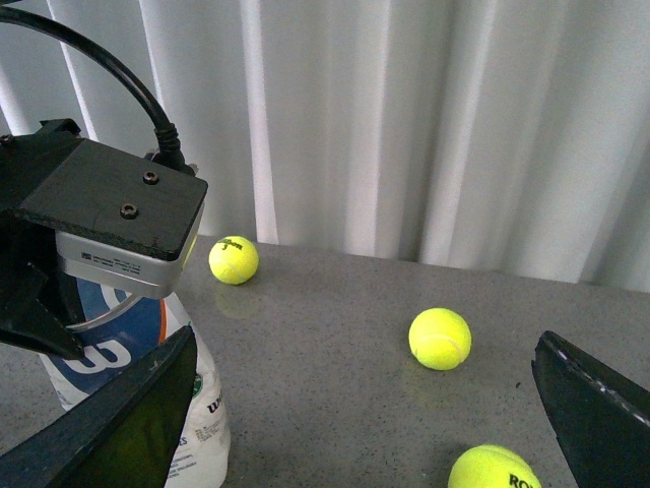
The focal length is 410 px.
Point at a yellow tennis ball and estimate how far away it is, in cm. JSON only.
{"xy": [439, 334], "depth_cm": 42.9}
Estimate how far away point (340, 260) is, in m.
0.66
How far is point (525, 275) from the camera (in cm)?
64.6
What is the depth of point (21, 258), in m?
0.16
